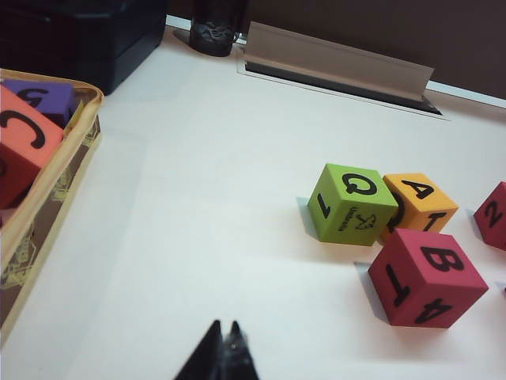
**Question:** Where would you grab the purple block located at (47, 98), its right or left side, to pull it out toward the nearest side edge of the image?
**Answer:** Left

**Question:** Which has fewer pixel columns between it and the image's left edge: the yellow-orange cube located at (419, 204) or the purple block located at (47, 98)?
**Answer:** The purple block

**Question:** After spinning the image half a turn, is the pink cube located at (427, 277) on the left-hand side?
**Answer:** Yes

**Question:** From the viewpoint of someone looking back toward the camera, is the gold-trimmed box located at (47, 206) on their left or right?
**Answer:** Right

